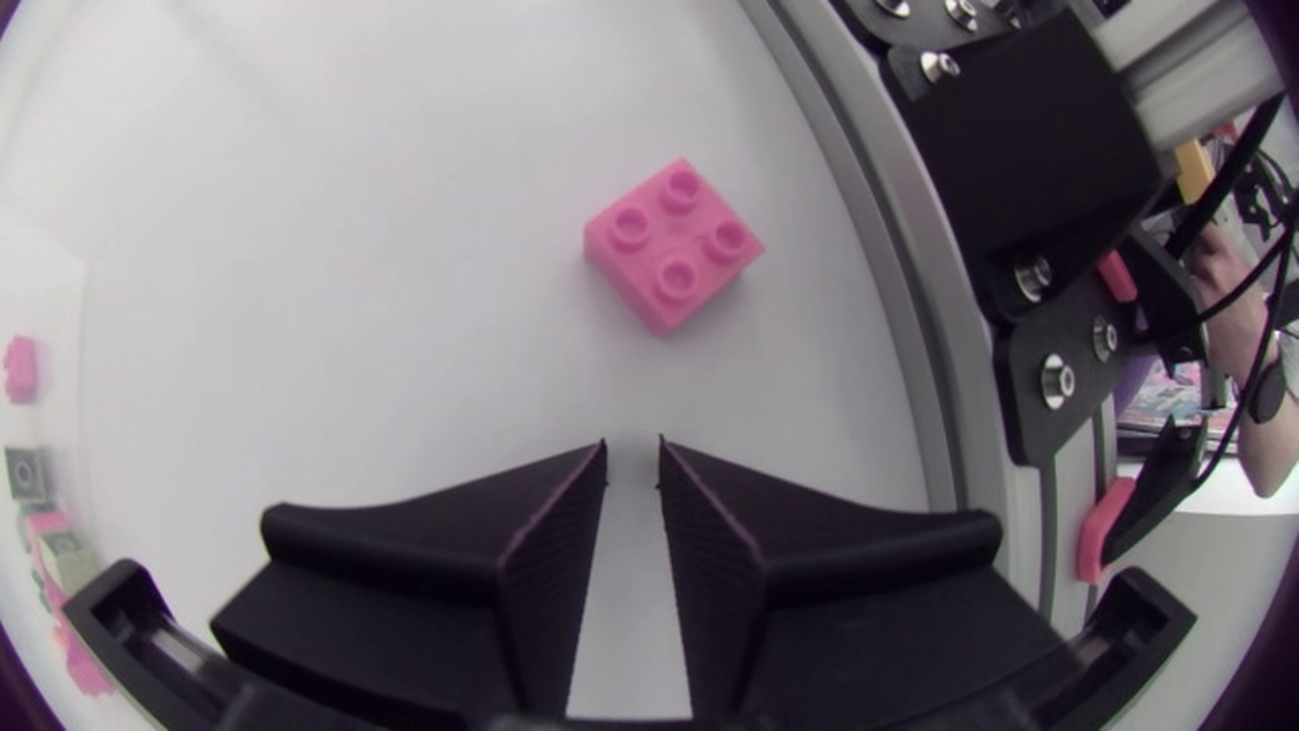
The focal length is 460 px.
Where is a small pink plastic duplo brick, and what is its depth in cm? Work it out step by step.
Position in the image: (674, 244)
Endpoints: (626, 194), (714, 295)
Size in pixels = sqrt((714 - 626)**2 + (295 - 194)**2) = 134 px
Physical size ~ 3.1 cm
Distance from the camera = focal length * physical size / size in pixels = 460 * 3.1 / 134 = 10.6 cm
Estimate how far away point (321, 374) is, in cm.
10.9
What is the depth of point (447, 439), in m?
0.111
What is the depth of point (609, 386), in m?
0.117
